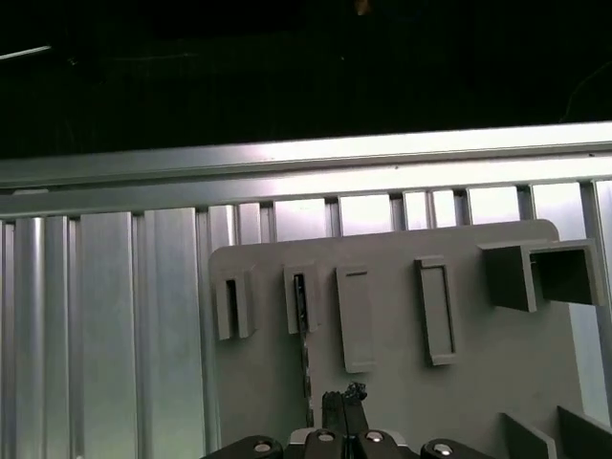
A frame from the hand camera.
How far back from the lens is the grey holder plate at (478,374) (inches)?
8.6
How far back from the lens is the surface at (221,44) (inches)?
37.9
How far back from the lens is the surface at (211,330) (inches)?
8.7
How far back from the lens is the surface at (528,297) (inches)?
7.2
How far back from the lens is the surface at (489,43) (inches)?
39.1
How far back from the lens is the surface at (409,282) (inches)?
8.7
